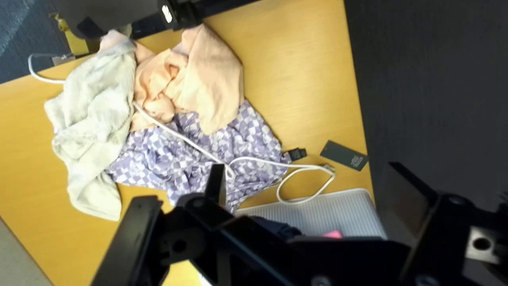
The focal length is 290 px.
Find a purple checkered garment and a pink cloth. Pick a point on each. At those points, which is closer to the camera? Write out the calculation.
Purple checkered garment: pixel (159, 164), depth ≈ 55.2 cm
Pink cloth: pixel (189, 78), depth ≈ 49.7 cm
Compare the depths: 49.7 < 55.2
Closer to the camera: pink cloth
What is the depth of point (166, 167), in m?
0.557
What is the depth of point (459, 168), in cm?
141.3
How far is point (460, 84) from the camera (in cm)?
125.5
